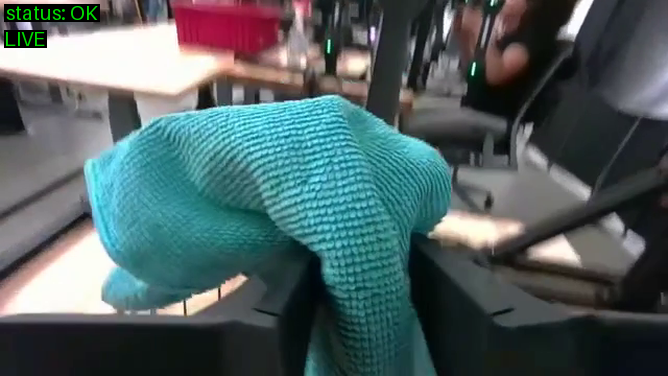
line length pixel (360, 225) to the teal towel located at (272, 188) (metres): 0.024
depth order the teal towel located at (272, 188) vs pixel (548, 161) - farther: pixel (548, 161)
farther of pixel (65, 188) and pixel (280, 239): pixel (65, 188)
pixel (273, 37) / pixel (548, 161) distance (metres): 2.751
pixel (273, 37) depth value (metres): 1.783
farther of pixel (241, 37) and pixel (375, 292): pixel (241, 37)
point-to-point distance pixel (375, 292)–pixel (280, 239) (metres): 0.030
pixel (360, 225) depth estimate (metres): 0.083
